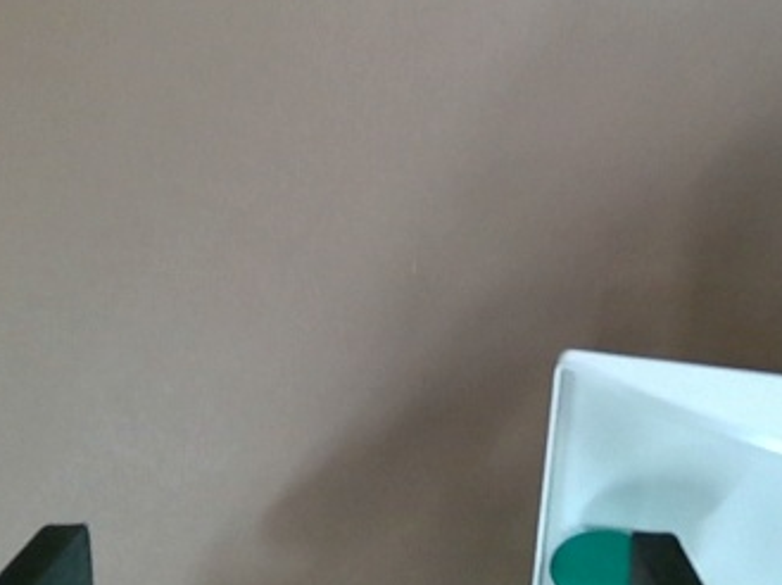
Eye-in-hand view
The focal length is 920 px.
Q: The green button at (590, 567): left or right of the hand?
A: right
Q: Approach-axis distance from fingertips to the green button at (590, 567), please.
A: 4.5 in
